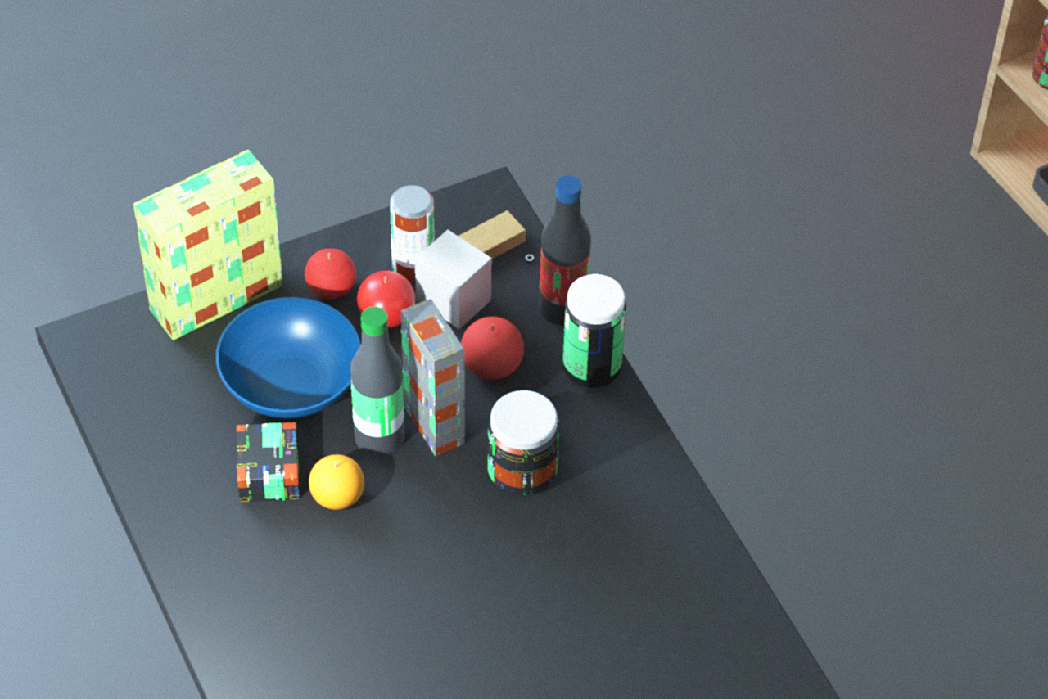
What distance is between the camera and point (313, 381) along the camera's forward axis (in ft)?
10.48

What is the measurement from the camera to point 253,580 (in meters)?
3.02

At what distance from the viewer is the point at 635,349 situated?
4.25 meters

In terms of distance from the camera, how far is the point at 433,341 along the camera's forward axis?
3.00 metres

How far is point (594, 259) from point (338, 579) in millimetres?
1442

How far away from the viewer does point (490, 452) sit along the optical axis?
3069mm

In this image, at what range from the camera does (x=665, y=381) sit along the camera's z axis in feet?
13.82

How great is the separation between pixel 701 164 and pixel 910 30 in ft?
1.68

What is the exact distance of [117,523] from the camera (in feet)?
13.20

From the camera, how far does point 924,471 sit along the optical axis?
4111mm

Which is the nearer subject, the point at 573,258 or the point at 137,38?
the point at 573,258

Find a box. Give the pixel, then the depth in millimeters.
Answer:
(268,462), 3068 millimeters

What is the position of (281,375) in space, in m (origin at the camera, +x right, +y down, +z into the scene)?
(-0.297, 0.032, 3.199)

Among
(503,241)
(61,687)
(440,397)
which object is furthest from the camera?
(61,687)

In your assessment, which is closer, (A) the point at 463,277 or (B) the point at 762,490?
(A) the point at 463,277

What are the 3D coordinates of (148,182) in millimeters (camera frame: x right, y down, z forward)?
(-639, -285, 4453)

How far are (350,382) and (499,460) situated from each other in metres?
0.21

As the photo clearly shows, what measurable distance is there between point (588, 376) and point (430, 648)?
414 mm
